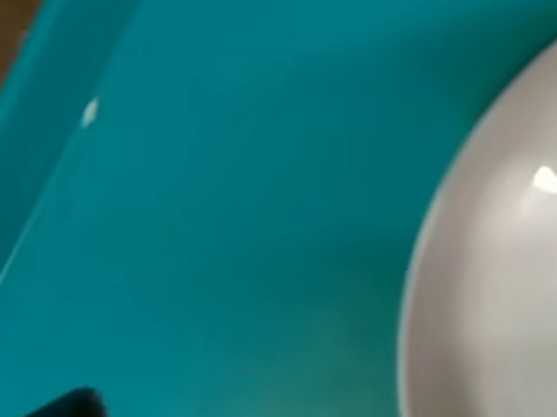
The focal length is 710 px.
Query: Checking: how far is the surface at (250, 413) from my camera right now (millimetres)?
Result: 204 mm
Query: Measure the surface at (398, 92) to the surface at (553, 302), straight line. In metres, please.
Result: 0.065 m
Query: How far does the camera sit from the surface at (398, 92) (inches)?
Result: 6.9 in
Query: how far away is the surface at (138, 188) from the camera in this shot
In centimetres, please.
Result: 20.9 cm
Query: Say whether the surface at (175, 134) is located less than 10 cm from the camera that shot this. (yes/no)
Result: no
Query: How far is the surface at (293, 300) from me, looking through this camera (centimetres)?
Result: 19.4 cm
